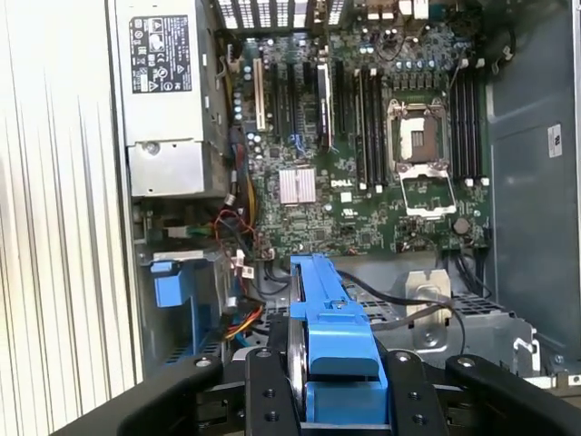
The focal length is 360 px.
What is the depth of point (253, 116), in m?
0.451
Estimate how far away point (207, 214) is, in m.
0.431
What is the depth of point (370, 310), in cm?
42.4
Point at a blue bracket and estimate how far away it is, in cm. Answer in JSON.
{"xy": [341, 353], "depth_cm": 9.2}
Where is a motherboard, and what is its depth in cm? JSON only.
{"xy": [359, 118], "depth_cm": 45.4}
